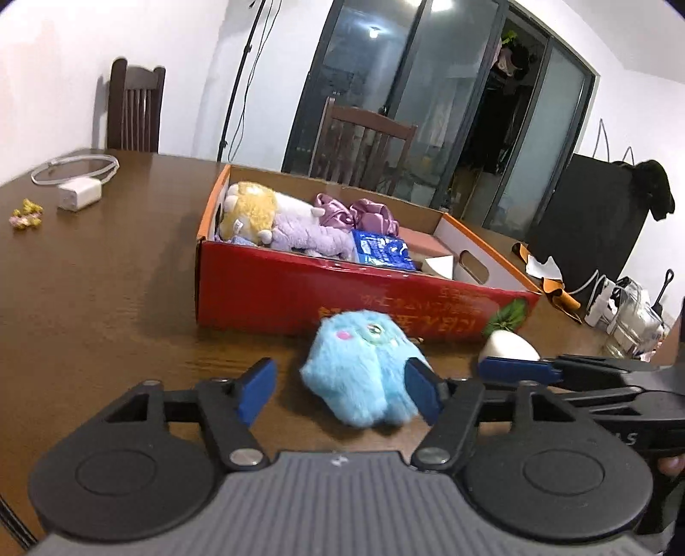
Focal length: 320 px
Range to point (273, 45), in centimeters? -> 146.9 centimeters
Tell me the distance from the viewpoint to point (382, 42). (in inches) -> 65.6 inches
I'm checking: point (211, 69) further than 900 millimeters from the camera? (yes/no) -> yes
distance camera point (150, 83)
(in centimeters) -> 74.9 centimeters
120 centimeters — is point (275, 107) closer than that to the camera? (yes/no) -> no
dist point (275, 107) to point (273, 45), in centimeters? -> 40.8 centimeters
